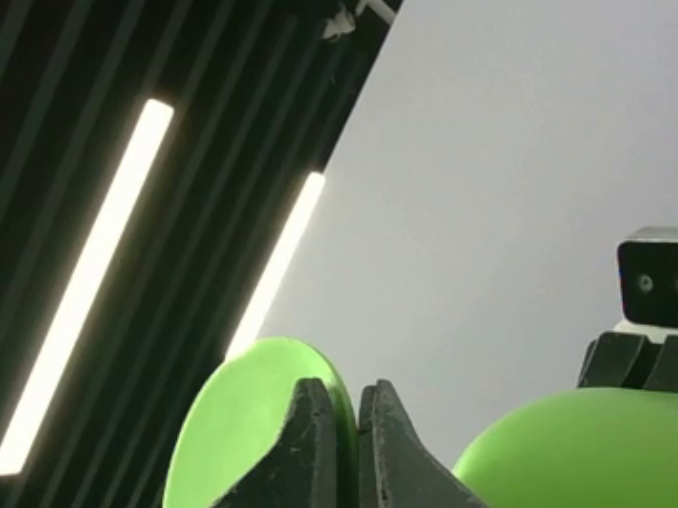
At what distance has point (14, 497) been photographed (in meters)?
2.465

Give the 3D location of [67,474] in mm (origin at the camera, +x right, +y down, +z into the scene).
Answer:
(-859, 703, 2608)

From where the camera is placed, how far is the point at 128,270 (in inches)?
98.36

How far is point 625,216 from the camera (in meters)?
0.838

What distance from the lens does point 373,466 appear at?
100mm

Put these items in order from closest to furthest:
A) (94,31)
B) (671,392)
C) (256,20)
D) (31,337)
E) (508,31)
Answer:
(671,392)
(508,31)
(94,31)
(31,337)
(256,20)

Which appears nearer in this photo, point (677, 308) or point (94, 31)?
point (677, 308)

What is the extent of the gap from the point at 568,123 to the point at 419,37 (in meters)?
0.208

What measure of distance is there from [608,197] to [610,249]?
5.3 centimetres

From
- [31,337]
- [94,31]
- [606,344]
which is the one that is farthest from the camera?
[31,337]

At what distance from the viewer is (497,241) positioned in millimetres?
896

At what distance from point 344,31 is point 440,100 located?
1.932m

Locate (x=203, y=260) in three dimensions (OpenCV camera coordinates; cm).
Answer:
(-44.3, 2.5, 274.0)

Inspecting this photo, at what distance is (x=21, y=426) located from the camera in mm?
2390

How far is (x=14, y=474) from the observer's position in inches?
95.85

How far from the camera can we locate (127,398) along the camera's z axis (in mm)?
2706

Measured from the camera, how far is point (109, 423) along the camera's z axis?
2681mm

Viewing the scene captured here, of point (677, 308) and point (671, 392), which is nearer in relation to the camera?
point (671, 392)

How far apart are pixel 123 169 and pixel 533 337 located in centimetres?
169.4

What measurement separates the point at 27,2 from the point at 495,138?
53.87 inches

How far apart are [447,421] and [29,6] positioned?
148.8cm

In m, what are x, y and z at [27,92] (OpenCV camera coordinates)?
(-0.732, -0.378, 1.989)
